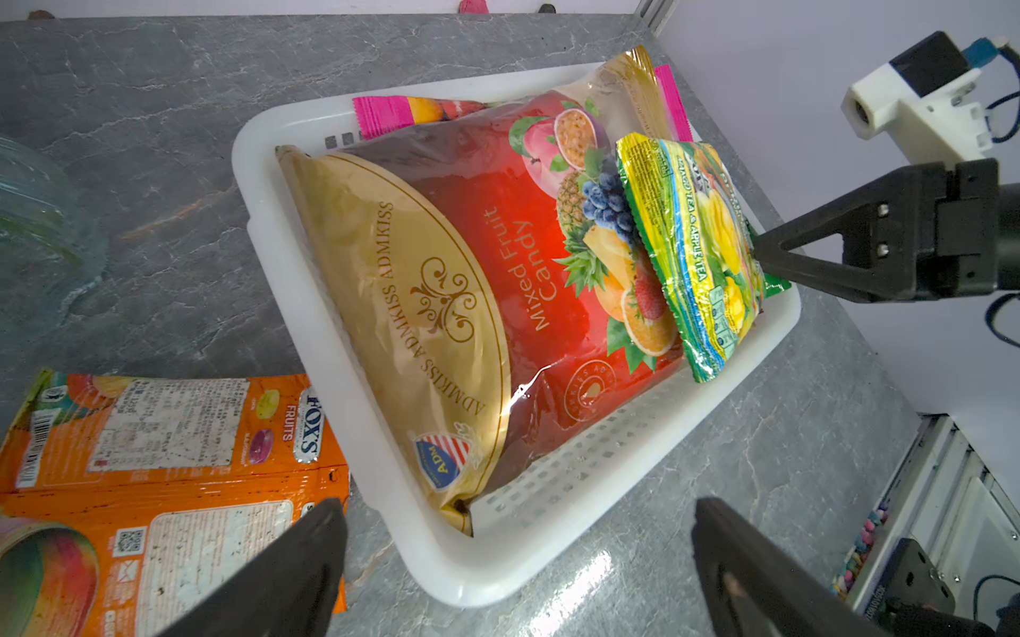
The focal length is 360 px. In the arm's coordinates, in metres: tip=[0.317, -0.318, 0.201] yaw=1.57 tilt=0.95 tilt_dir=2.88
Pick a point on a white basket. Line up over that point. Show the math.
White basket: at (529, 521)
Where the gripper would land: (453, 505)
Error right in the image ≈ 0.039 m
Error up in the image ≈ -0.008 m
Image right, in the arm's axes = (cos(yaw), sin(yaw)) = (cos(1.57), sin(1.57)) = (0.001, 1.000)
Image up, in the arm's axes = (-sin(yaw), cos(yaw)) = (-1.000, 0.001)
Move = error right × image right + error up × image up = 0.039 × (0.001, 1.000) + (-0.008) × (-1.000, 0.001) = (0.008, 0.039) m
Target = tip + move = (0.317, -0.318) + (0.008, 0.039) = (0.325, -0.279) m
Length of the move = √(0.008² + 0.039²) = 0.040 m
Already lined up (within 0.02 m)? 0.040 ≥ 0.02, so no
